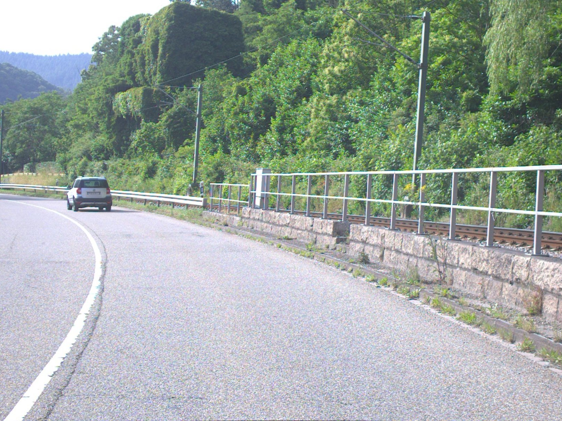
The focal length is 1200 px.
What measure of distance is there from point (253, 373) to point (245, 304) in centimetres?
543

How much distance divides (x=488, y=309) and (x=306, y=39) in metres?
65.9

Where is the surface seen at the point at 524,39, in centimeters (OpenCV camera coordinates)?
(759, -529, 3740)

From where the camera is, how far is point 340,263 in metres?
22.3

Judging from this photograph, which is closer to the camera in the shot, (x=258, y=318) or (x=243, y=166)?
(x=258, y=318)

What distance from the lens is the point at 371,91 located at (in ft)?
199

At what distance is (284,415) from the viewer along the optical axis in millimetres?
8049

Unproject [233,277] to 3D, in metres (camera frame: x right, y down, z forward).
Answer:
(-0.77, 1.07, 19.36)

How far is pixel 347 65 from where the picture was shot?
208 feet

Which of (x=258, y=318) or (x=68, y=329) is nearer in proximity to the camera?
(x=68, y=329)

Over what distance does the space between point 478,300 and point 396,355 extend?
439 cm

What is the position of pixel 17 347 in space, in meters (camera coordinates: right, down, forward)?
(-2.48, 1.28, 11.30)

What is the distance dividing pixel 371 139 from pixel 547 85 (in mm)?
22315

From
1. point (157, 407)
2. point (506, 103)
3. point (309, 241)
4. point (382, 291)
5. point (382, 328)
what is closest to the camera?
point (157, 407)

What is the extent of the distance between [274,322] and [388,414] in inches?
210

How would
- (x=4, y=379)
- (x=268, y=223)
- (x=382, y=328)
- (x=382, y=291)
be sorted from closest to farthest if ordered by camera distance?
(x=4, y=379)
(x=382, y=328)
(x=382, y=291)
(x=268, y=223)

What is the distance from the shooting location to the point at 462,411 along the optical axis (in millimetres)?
8245

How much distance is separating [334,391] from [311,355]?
6.04ft

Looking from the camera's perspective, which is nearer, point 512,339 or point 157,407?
point 157,407

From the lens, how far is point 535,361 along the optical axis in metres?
10.5

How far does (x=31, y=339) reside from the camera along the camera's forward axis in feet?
39.1

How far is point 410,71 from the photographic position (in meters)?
52.2

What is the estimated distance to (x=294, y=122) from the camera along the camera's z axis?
70775mm
